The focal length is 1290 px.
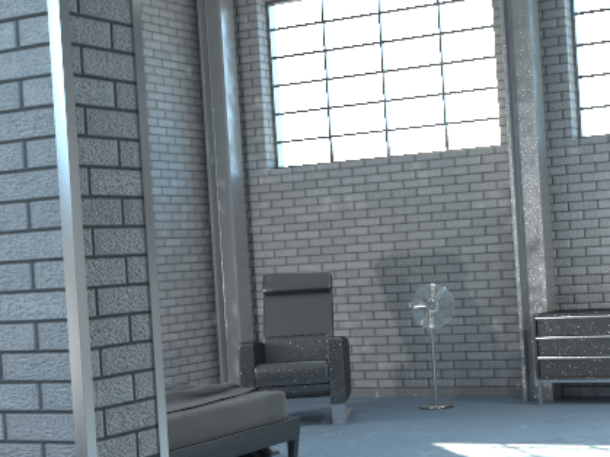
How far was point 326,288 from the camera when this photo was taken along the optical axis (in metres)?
9.93

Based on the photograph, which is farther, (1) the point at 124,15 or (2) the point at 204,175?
(2) the point at 204,175

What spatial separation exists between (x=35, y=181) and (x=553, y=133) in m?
7.44

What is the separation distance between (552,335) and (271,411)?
287 cm

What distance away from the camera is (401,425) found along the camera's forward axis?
8.93 metres

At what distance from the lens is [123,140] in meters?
3.22

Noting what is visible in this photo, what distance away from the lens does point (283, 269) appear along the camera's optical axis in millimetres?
11298

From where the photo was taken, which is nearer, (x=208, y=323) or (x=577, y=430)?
(x=577, y=430)

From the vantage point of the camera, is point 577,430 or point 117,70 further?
point 577,430

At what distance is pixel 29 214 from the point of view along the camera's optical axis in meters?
3.10

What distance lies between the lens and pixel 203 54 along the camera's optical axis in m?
11.3

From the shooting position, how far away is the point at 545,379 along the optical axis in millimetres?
9518

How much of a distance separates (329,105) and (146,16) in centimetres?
173

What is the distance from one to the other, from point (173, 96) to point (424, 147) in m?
2.18

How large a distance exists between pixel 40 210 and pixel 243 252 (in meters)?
8.22

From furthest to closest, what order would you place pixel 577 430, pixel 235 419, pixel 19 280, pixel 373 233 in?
1. pixel 373 233
2. pixel 577 430
3. pixel 235 419
4. pixel 19 280

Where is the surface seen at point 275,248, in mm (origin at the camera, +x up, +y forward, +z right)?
(-174, 11332, -251)

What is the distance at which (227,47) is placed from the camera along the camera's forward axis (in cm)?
1129

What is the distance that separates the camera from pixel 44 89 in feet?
10.1

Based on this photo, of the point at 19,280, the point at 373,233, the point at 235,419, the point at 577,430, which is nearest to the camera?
the point at 19,280

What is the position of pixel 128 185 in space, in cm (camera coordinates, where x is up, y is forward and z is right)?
(11, 323, -43)

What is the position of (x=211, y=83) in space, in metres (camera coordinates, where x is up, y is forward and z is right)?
(1.26, 11.39, -0.81)

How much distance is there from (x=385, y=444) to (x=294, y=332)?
1912mm
